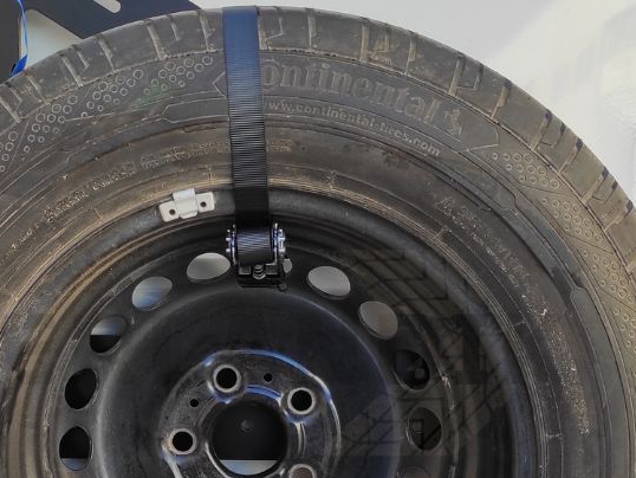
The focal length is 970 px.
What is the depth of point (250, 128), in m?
1.082
